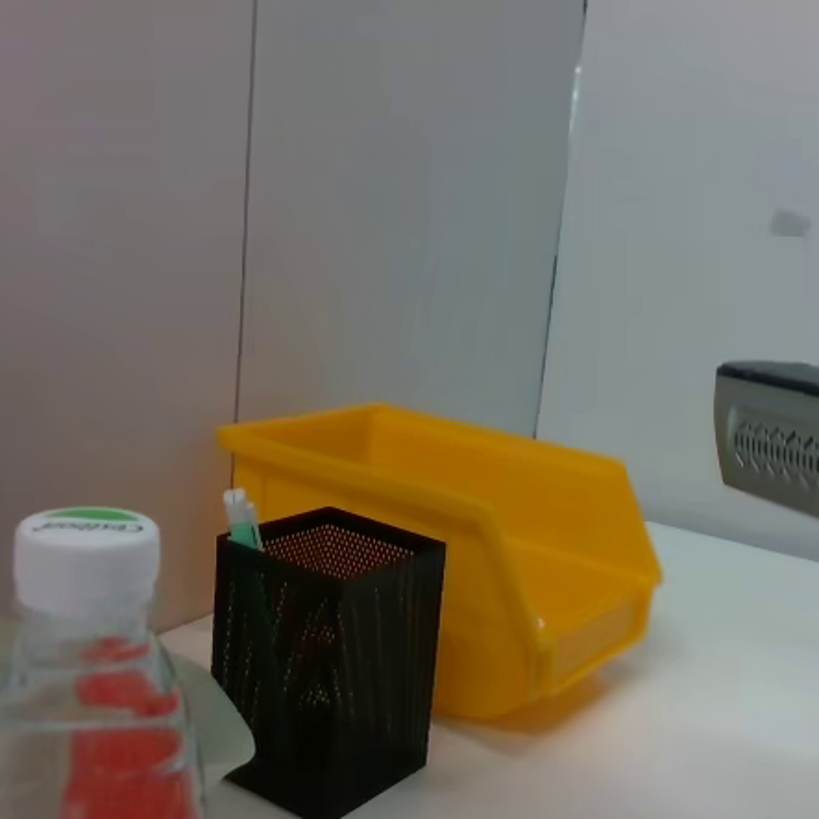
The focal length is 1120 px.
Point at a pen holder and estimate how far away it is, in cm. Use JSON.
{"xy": [326, 623], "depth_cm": 45.0}
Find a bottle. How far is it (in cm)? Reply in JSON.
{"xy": [78, 771], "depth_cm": 26.7}
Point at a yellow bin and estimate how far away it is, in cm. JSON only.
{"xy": [551, 562], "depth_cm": 66.8}
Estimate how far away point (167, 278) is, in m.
0.592
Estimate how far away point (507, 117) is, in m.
0.870
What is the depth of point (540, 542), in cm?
67.5
